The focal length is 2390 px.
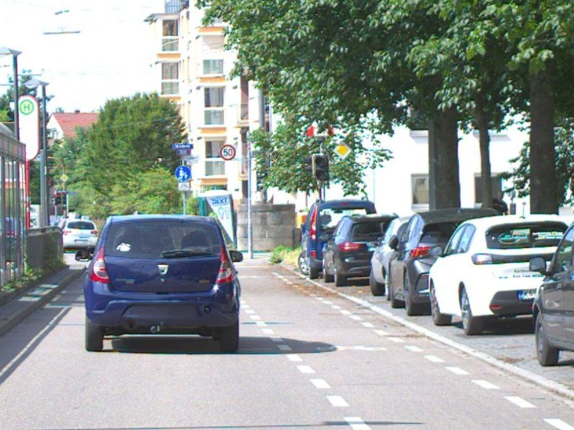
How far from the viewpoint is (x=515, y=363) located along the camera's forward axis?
24.5 meters

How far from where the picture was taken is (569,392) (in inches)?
796

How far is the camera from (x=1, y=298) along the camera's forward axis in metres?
33.1

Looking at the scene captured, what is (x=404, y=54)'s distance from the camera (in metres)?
44.6

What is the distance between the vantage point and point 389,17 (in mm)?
44883

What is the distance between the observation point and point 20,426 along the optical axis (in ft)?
54.9

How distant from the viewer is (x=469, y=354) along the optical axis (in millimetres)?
25786

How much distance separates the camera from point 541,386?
2114 centimetres
